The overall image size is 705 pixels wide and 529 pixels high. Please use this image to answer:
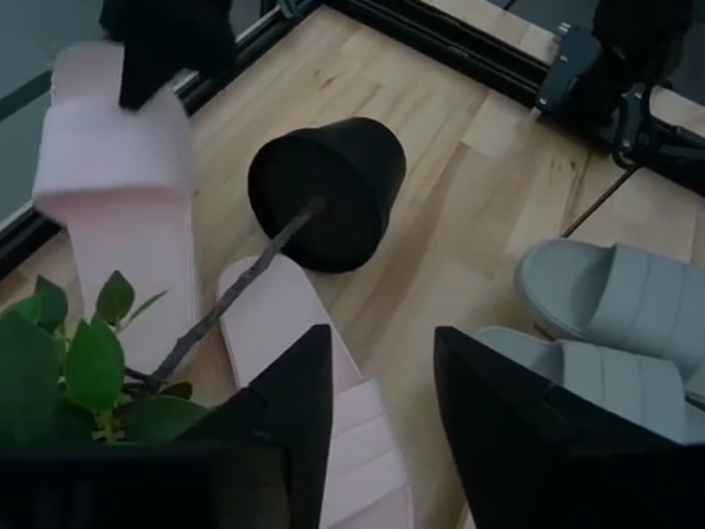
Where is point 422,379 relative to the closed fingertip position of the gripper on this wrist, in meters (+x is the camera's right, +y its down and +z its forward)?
(0.049, 0.074, 0.281)

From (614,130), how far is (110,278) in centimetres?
58.1

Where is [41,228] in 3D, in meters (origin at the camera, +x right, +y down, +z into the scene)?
(-0.252, -0.029, 0.378)

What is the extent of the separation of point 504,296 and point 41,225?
40.7 cm

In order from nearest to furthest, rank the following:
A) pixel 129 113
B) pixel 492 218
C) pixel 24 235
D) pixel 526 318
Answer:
1. pixel 129 113
2. pixel 24 235
3. pixel 526 318
4. pixel 492 218

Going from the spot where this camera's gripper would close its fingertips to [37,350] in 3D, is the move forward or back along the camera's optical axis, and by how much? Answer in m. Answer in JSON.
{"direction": "forward", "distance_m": 0.045}

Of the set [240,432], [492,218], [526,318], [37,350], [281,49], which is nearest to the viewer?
[240,432]

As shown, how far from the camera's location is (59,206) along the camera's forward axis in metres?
0.309

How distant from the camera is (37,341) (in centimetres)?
15.5

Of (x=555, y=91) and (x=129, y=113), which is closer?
(x=129, y=113)

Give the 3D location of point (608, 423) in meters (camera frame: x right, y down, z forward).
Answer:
(0.034, 0.021, 0.063)

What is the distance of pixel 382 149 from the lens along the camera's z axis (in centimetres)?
38.4

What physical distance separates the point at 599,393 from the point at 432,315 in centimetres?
15.5

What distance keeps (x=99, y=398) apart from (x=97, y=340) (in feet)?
0.075

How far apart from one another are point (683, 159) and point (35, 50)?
1940mm

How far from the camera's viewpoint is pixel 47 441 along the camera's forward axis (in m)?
0.150

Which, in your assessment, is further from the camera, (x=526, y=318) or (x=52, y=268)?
(x=526, y=318)

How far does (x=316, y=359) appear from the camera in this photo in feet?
0.281

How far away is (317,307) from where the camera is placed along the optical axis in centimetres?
37.5

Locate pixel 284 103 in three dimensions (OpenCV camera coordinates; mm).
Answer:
(-76, -178, 526)

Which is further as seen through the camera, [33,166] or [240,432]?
[33,166]

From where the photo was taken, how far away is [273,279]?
377 millimetres

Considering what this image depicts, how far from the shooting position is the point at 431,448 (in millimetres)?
362

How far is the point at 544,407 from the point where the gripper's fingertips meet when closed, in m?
0.047

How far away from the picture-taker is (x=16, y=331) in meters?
0.154

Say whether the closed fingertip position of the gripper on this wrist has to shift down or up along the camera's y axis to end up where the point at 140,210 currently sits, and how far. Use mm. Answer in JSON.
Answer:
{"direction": "up", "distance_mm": 57}

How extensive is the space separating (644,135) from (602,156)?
0.054 m
